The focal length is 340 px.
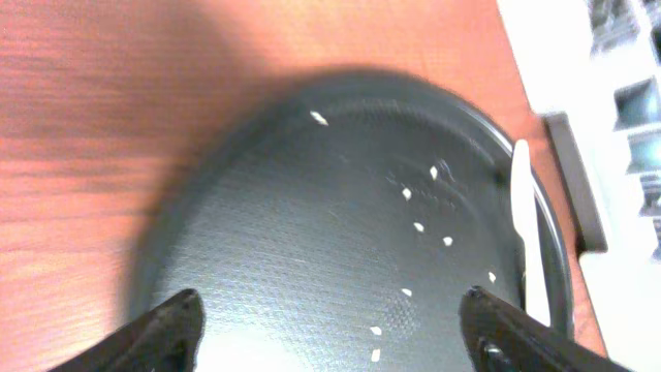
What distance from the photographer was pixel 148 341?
0.234 ft

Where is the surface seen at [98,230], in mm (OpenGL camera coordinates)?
(-133, -25, -189)

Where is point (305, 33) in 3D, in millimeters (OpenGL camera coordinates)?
(-21, 117, -257)

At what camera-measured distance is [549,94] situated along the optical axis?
0.33 m

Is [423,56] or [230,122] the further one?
[423,56]

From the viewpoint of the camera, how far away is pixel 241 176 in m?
0.22

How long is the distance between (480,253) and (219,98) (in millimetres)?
249

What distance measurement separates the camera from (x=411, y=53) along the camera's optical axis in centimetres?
29.7

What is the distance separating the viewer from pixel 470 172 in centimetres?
30.1

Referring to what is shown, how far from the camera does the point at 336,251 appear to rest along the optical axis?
0.793 feet

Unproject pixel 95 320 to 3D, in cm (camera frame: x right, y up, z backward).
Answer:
(-13.1, -7.4, -18.4)

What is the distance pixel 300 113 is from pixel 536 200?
0.24 m

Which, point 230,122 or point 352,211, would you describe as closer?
point 230,122

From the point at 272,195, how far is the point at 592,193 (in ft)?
1.01

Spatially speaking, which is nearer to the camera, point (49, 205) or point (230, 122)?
point (49, 205)

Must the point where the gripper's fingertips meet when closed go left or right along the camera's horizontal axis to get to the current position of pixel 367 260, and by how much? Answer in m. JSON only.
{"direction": "right", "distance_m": 0.026}

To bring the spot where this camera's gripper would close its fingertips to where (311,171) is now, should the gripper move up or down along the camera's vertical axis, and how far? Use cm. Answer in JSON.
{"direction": "up", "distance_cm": 4.5}

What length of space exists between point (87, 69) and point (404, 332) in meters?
0.28

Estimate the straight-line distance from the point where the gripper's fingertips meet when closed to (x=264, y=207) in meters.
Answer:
0.14

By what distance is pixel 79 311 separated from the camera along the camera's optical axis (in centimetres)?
18.1

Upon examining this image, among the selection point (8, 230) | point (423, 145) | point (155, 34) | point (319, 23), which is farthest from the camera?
point (423, 145)

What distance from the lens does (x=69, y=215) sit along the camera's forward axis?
0.18m

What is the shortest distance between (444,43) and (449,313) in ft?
0.80

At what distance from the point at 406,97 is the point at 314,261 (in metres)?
0.15

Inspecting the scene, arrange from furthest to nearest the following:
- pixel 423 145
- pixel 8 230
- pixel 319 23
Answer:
pixel 423 145 → pixel 319 23 → pixel 8 230

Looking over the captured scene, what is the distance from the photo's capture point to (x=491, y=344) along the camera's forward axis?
8.3 cm

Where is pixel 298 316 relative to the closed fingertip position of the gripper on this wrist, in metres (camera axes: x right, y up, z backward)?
(-0.022, -0.054, -0.130)
